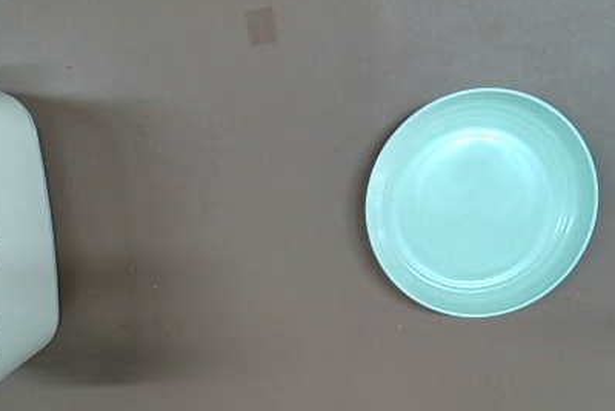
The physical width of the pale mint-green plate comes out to 0.199 metres.
